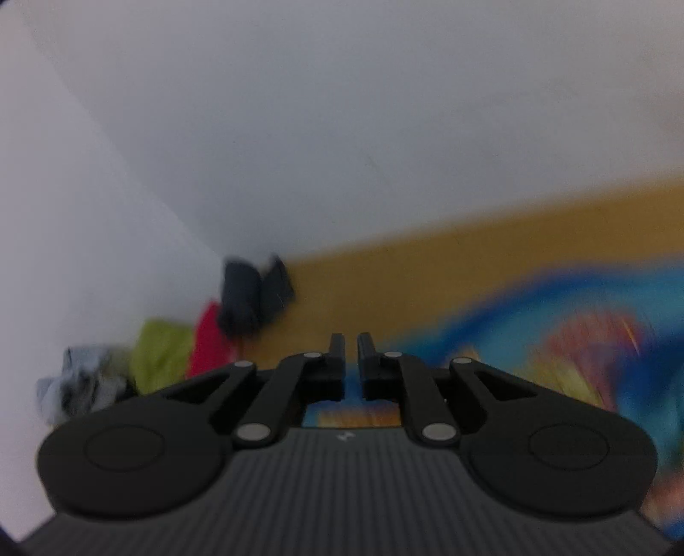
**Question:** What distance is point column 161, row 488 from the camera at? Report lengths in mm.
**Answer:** 41 millimetres

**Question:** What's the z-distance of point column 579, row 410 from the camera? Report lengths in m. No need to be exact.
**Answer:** 0.06 metres

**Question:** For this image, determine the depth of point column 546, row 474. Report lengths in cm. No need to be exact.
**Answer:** 4 centimetres

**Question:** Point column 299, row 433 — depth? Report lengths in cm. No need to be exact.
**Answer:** 6 centimetres

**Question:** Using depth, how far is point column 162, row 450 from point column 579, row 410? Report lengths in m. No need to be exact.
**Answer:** 0.09 metres

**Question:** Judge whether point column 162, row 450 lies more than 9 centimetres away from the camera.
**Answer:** No

